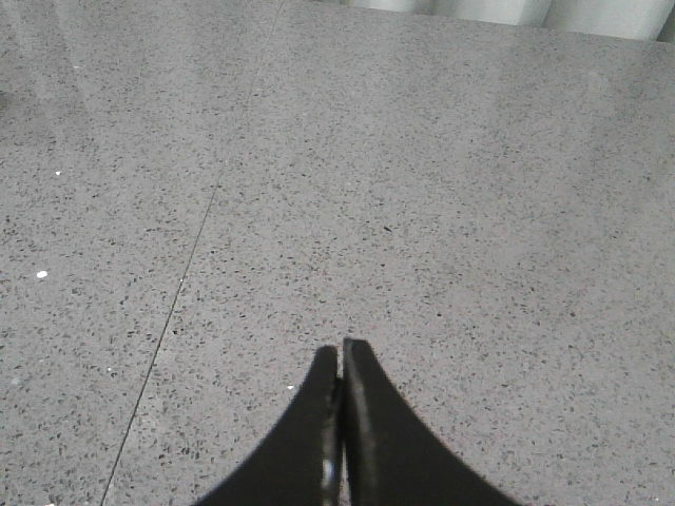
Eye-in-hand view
depth of the point at (x=226, y=40): 51.8 centimetres
the point at (x=270, y=298) to the point at (x=628, y=270) dist: 23.8 centimetres
d(the point at (x=659, y=373), the point at (x=346, y=382)): 27.7 centimetres
the point at (x=659, y=373) depth (from camera): 29.7 centimetres
which nearer the point at (x=270, y=298) vs the point at (x=346, y=382): the point at (x=346, y=382)
Euclidean distance the point at (x=226, y=40) to the point at (x=162, y=425): 39.3 centimetres
the point at (x=162, y=425) z distance from camera: 25.1 centimetres
the point at (x=628, y=270) camera distance: 35.0 centimetres
